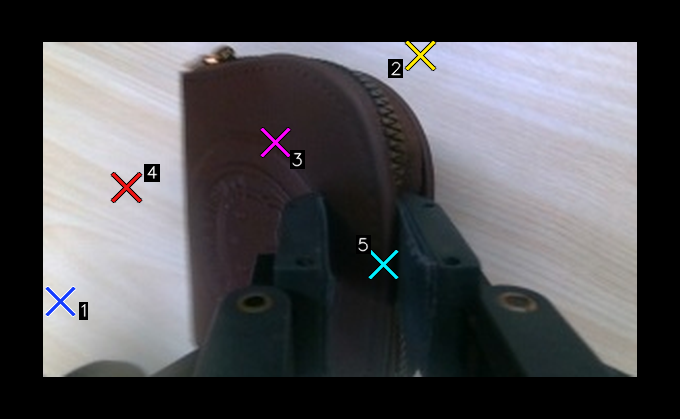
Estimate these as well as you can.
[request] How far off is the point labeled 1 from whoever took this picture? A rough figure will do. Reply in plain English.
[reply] The image puts the point labeled 1 at a depth of 20 centimetres.
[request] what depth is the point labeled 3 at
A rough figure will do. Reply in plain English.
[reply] From the lens, the point labeled 3 is about 12 centimetres away.
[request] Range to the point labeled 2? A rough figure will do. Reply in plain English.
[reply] In this image, the depth of the point labeled 2 is roughly 15 centimetres.
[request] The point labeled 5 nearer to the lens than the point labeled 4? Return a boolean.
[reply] true
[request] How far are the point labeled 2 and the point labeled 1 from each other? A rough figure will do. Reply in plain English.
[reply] The vector from the point labeled 2 to the point labeled 1 has a length of 19 centimetres.
